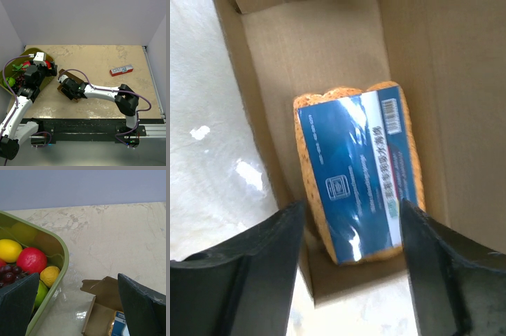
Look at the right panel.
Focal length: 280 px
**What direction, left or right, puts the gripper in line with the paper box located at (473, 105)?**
right

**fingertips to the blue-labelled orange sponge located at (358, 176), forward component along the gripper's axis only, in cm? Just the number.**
2.3

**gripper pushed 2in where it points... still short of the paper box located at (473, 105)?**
no

